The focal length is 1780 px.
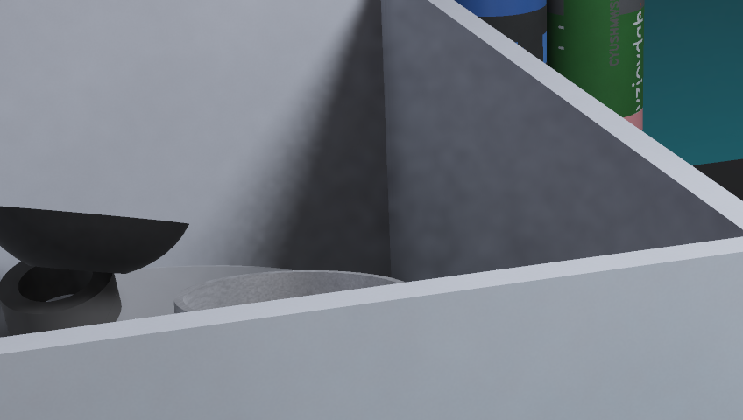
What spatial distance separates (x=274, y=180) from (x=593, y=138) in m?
0.287

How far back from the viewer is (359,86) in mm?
839

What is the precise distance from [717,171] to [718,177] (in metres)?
0.011

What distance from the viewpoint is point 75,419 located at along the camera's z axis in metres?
0.431

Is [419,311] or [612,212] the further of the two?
[612,212]

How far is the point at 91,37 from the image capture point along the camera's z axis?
798 mm

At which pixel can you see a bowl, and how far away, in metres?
(85, 240), 0.699 metres

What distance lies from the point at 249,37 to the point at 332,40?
0.130ft

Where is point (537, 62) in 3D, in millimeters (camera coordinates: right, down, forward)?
(61, -54, 650)

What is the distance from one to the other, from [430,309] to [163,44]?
39.1 cm

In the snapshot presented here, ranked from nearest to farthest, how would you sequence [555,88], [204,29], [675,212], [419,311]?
1. [419,311]
2. [675,212]
3. [555,88]
4. [204,29]

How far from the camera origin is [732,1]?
145.5 cm

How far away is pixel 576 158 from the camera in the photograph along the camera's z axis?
0.599m

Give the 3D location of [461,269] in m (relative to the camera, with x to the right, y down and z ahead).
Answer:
(0.038, 0.025, 0.752)

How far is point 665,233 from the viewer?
53.2cm

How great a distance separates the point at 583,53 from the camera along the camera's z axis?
3.310 ft

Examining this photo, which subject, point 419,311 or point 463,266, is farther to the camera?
point 463,266

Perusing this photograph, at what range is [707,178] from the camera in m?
0.520
